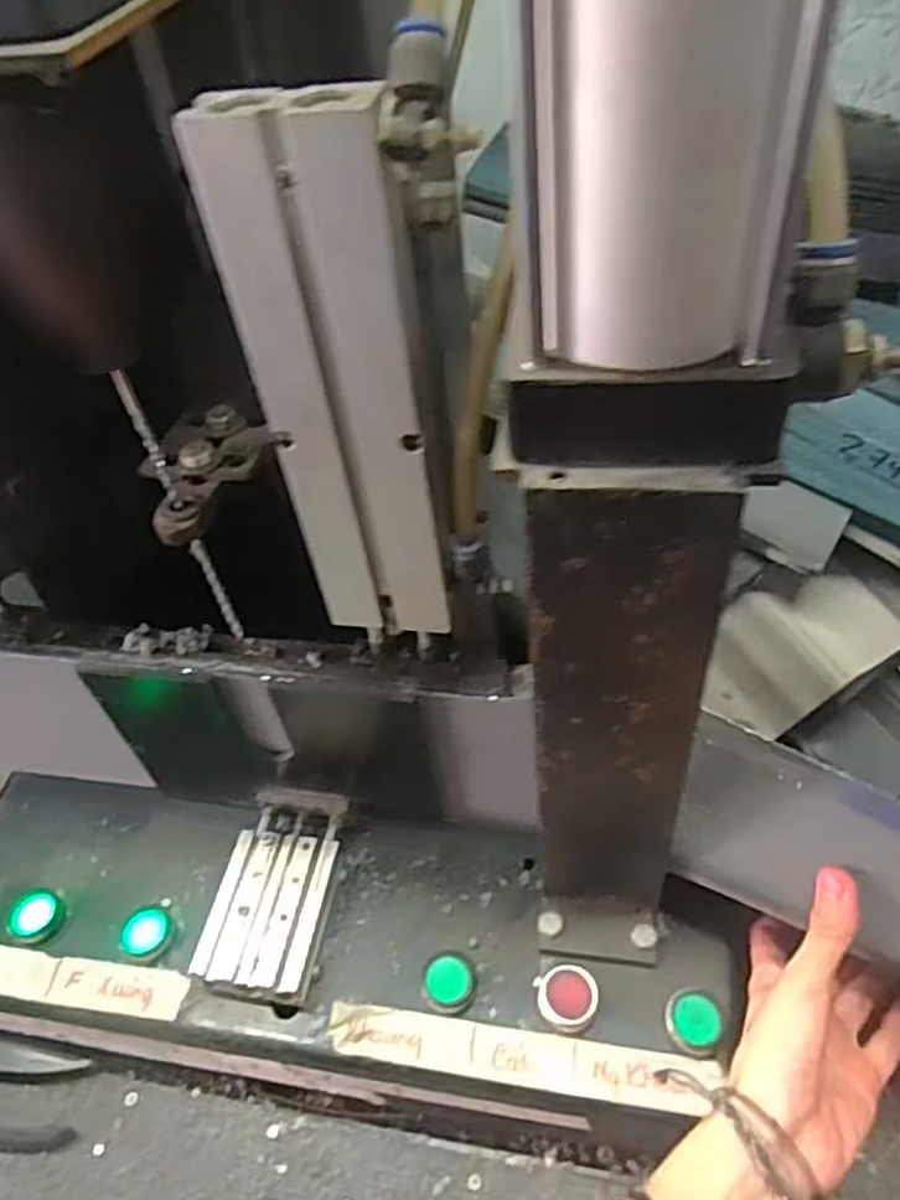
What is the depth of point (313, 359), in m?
0.272
